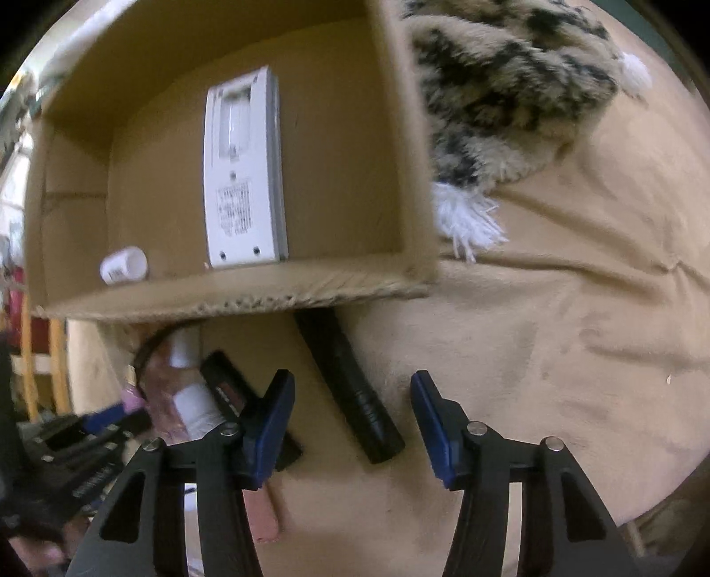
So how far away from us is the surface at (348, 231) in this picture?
Approximately 13.8 cm.
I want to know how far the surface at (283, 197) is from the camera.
Approximately 14.2 cm.
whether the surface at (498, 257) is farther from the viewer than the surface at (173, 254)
No.
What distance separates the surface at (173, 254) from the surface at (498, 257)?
Approximately 20.7 cm.
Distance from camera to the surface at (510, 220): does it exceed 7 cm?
Yes.
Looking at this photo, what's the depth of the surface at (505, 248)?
Approximately 12.0 cm.
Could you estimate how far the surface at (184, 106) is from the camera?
Approximately 14.0 cm.
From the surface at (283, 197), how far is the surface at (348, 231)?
Approximately 4.3 cm.
